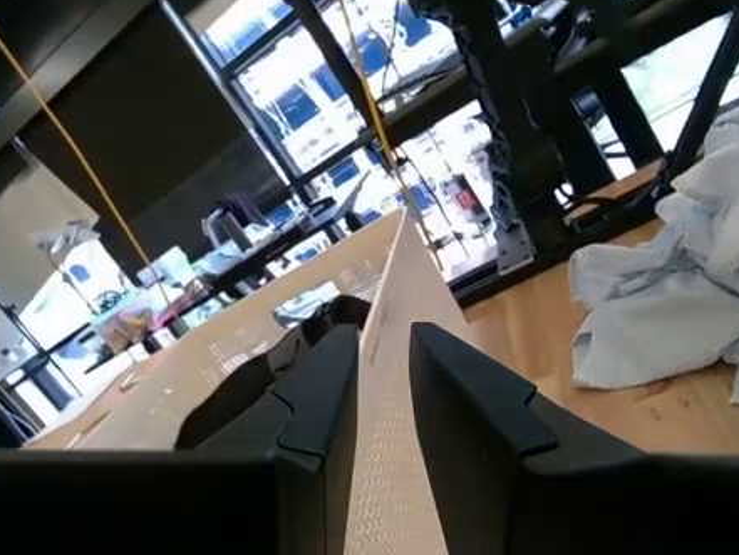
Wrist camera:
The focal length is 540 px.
Question: What is the fingertip distance to the grey cloth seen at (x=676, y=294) (cm)?
Answer: It measures 40.2 centimeters.

